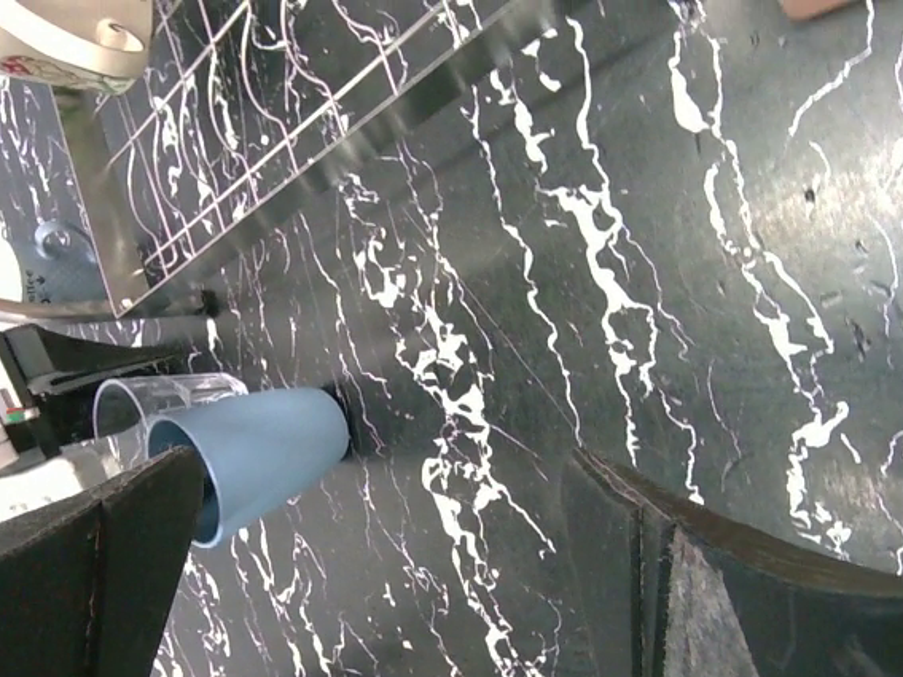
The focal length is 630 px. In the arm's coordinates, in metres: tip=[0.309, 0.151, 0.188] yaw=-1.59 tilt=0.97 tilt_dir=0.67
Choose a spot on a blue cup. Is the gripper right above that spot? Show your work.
Blue cup: at (266, 445)
Where the gripper would land: (653, 372)
Offset right in the picture ≈ -0.185 m
Offset up in the picture ≈ -0.054 m
Picture right, in the arm's axes = (cos(yaw), sin(yaw)) = (cos(-1.59), sin(-1.59)) = (-0.019, -1.000)
Picture up, in the arm's axes = (-sin(yaw), cos(yaw)) = (1.000, -0.019)
Move = offset right · picture right + offset up · picture up = -0.185 · (-0.019, -1.000) + (-0.054) · (1.000, -0.019) = (-0.050, 0.186) m
Target = tip + move = (0.309, 0.151) + (-0.050, 0.186) = (0.259, 0.337) m
Length of the move = √((-0.050)² + 0.186²) = 0.193 m
Lined up (within 0.02 m)? 0.193 ≥ 0.02, so no
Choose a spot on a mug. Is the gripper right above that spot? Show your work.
Mug: at (61, 43)
Where the gripper would land: (653, 372)
Offset right in the picture ≈ -0.275 m
Offset up in the picture ≈ 0.161 m
Picture right, in the arm's axes = (cos(yaw), sin(yaw)) = (cos(-1.59), sin(-1.59)) = (-0.019, -1.000)
Picture up, in the arm's axes = (-sin(yaw), cos(yaw)) = (1.000, -0.019)
Move = offset right · picture right + offset up · picture up = -0.275 · (-0.019, -1.000) + 0.161 · (1.000, -0.019) = (0.166, 0.272) m
Target = tip + move = (0.309, 0.151) + (0.166, 0.272) = (0.475, 0.423) m
Length of the move = √(0.166² + 0.272²) = 0.319 m
Lined up (within 0.02 m)? 0.319 ≥ 0.02, so no
